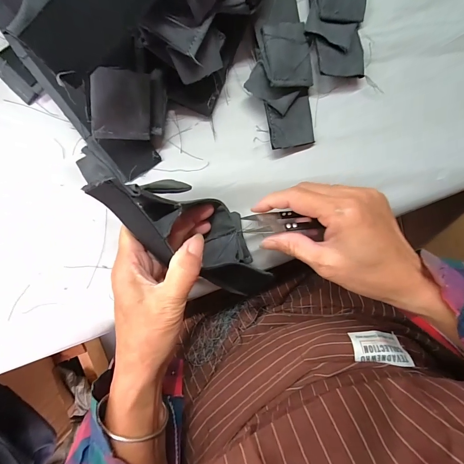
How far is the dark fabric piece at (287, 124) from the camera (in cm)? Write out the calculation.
Edges: (302, 90), (311, 144)
True span ≈ 5.1 cm
Apparent span = √((311 - 302)² + (144 - 90)²) = 55 px
Focal length ≈ 290 px
Depth = focal length · true span / apparent span = 290 · 5.1 / 55 = 26.9 cm
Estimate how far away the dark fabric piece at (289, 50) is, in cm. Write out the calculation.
Edges: (286, 22), (286, 87)
True span ≈ 5.8 cm
Apparent span = 87 - 22 = 65 px
Depth = focal length · true span / apparent span = 290 · 5.8 / 65 = 25.9 cm
